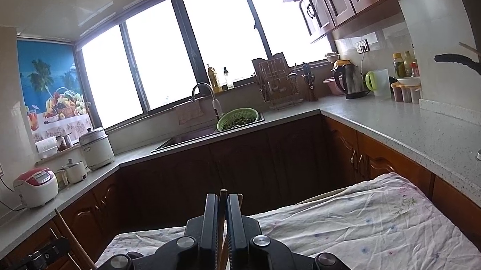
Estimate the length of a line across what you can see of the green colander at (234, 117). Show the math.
True size ~ 30.9 cm
Edges: (217, 123), (257, 111)
Size in pixels = sqrt((257 - 217)**2 + (123 - 111)**2) = 42 px
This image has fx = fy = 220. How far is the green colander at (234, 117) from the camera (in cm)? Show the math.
Depth = focal length * true size / size in pixels = 220 * 30.9 / 42 = 161.9 cm
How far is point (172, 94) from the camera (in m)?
2.08
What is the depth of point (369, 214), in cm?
32.7
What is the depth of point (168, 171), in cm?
141.7
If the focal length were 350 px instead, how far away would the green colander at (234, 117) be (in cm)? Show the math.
Depth = focal length * true size / size in pixels = 350 * 30.9 / 42 = 257.5 cm
